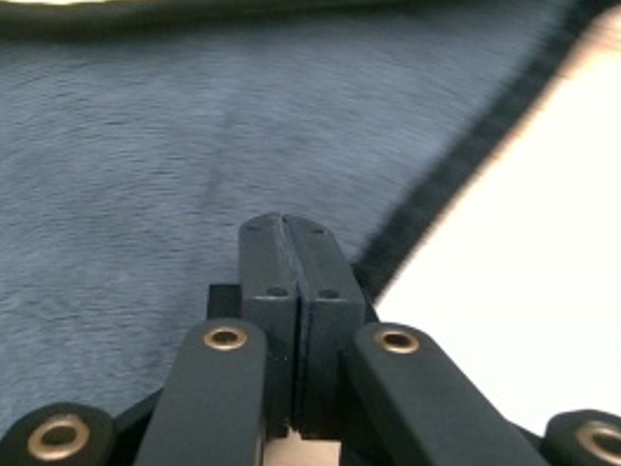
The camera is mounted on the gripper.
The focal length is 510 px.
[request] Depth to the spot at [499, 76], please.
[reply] Approximately 16.1 centimeters.
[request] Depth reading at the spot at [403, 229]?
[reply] Approximately 12.3 centimeters.
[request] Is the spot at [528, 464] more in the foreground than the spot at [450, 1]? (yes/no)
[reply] Yes.
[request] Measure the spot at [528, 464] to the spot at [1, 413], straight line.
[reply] Approximately 11.1 centimeters.
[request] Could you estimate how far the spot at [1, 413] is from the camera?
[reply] Approximately 11.0 centimeters.
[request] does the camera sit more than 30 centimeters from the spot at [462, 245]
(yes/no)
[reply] No.
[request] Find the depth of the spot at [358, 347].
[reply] Approximately 7.1 centimeters.
